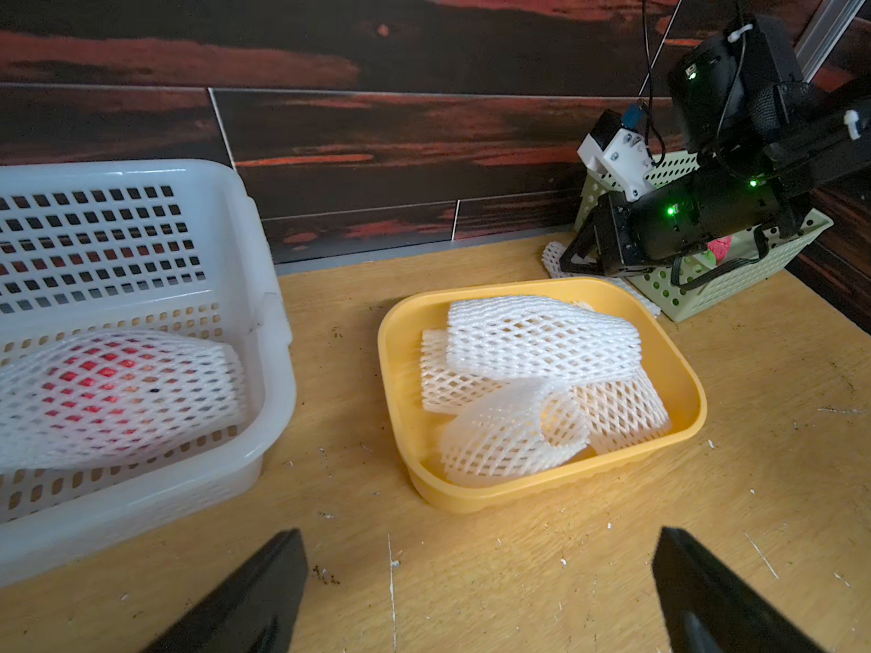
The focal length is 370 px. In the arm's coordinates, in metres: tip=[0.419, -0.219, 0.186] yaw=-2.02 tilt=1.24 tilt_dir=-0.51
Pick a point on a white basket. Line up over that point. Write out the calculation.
White basket: at (272, 347)
Going straight down, the gripper lands at: (419, 647)
Offset right in the image ≈ -0.100 m
Offset up in the image ≈ 0.109 m
Image right, in the arm's axes = (cos(yaw), sin(yaw)) = (cos(-2.02), sin(-2.02)) = (-0.434, -0.901)
Image up, in the arm's axes = (-sin(yaw), cos(yaw)) = (0.901, -0.434)
Move = offset right * image right + offset up * image up = -0.100 * (-0.434, -0.901) + 0.109 * (0.901, -0.434) = (0.142, 0.043) m
Goal = tip + move = (0.419, -0.219) + (0.142, 0.043) = (0.561, -0.176) m
Length of the move = sqrt(0.142^2 + 0.043^2) = 0.148 m
Lined up already (within 0.02 m)? 0.148 >= 0.02, so no
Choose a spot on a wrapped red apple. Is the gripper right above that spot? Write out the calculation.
Wrapped red apple: at (93, 393)
Going straight down, the gripper lands at: (419, 647)
Offset right in the image ≈ -0.193 m
Offset up in the image ≈ 0.091 m
Image right, in the arm's axes = (cos(yaw), sin(yaw)) = (cos(-2.02), sin(-2.02)) = (-0.434, -0.901)
Image up, in the arm's axes = (-sin(yaw), cos(yaw)) = (0.901, -0.434)
Move = offset right * image right + offset up * image up = -0.193 * (-0.434, -0.901) + 0.091 * (0.901, -0.434) = (0.166, 0.134) m
Goal = tip + move = (0.419, -0.219) + (0.166, 0.134) = (0.585, -0.085) m
Length of the move = sqrt(0.166^2 + 0.134^2) = 0.213 m
Lined up (within 0.02 m)? 0.213 >= 0.02, so no
